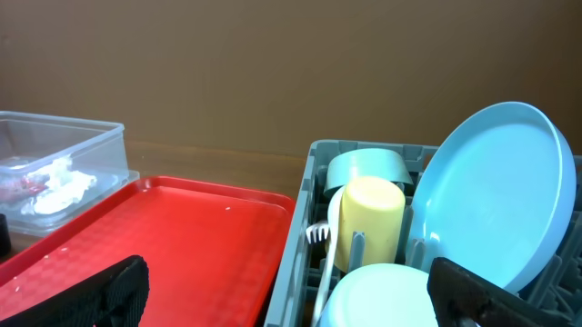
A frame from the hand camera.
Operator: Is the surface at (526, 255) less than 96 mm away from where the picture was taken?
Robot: No
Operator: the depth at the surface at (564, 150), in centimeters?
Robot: Somewhere near 19.0 cm.
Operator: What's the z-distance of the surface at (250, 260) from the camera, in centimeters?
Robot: Around 36.0 cm.
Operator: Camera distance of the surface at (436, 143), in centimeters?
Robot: I'd say 57.9 cm.
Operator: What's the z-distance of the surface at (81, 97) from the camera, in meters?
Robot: Close to 0.719 m.
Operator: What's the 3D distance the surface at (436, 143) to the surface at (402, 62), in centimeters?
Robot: The distance is about 17.3 cm.
